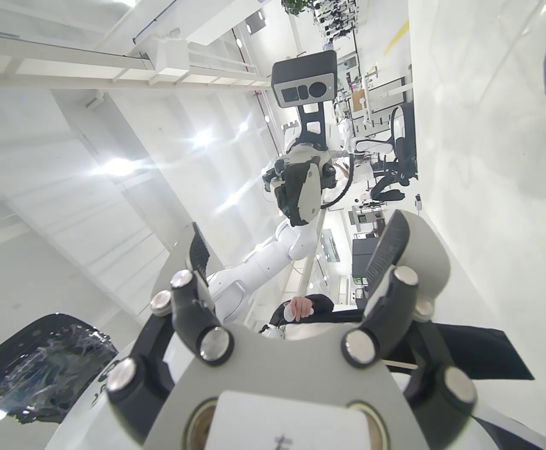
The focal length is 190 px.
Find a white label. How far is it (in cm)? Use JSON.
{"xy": [247, 421], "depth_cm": 4.5}
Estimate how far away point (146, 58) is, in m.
4.206
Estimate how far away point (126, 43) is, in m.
3.998
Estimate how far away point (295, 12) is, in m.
4.434
